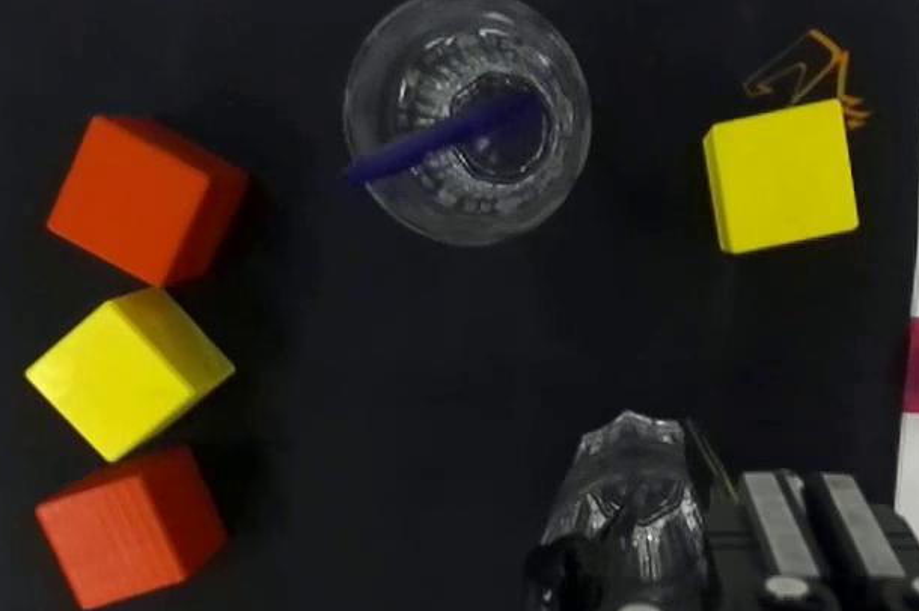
<question>Would cropping away the right half of the photo leave the yellow cube near (x=134, y=364) in it?</question>
<answer>yes</answer>
<question>To hold on to the yellow cube near (x=134, y=364) with a single half-width crop, which side should I cut away, right or left?</question>
<answer>right</answer>
